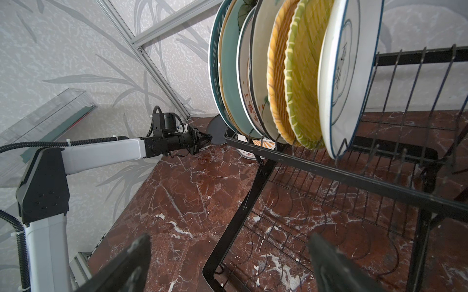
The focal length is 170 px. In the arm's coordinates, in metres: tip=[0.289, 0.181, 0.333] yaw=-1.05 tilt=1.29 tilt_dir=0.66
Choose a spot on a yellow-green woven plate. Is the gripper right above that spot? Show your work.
Yellow-green woven plate: pixel (312, 12)
Spot straight below the gripper: below the image
Gap right in the image ~ 0.115 m
Gap up in the image ~ 0.185 m
Image right, in the arm's axes = (cos(yaw), sin(yaw)) = (cos(-1.05), sin(-1.05)) = (0.498, -0.867)
Image up, in the arm's axes = (-sin(yaw), cos(yaw)) = (0.867, 0.498)
Move = gap right * image right + gap up * image up = 0.115 * (0.498, -0.867) + 0.185 * (0.867, 0.498) = (0.218, -0.008) m
Goal = tip + move = (0.289, 0.181) + (0.218, -0.008) = (0.507, 0.173) m
Length of the move = sqrt(0.218**2 + (-0.008)**2) = 0.218 m
Lined up (within 0.02 m)? 0.218 >= 0.02, so no
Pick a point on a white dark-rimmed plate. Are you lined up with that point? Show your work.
White dark-rimmed plate: pixel (353, 29)
Spot straight below the gripper: below the image
Gap right in the image ~ 0.164 m
Gap up in the image ~ 0.202 m
Image right, in the arm's axes = (cos(yaw), sin(yaw)) = (cos(-1.05), sin(-1.05)) = (0.498, -0.867)
Image up, in the arm's axes = (-sin(yaw), cos(yaw)) = (0.867, 0.498)
Move = gap right * image right + gap up * image up = 0.164 * (0.498, -0.867) + 0.202 * (0.867, 0.498) = (0.257, -0.042) m
Goal = tip + move = (0.289, 0.181) + (0.257, -0.042) = (0.546, 0.139) m
Length of the move = sqrt(0.257**2 + (-0.042)**2) = 0.260 m
Lined up (within 0.02 m)? 0.260 >= 0.02, so no
